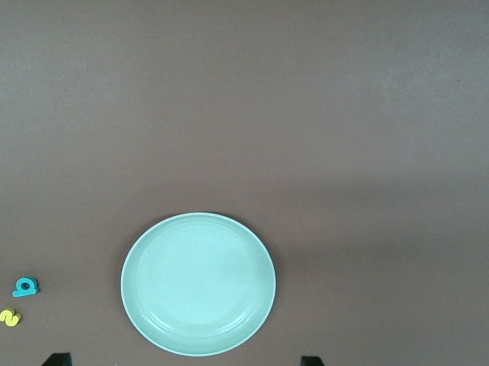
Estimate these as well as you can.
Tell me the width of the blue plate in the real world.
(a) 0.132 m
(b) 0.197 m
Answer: b
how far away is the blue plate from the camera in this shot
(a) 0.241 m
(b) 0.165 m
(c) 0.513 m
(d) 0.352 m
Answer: c
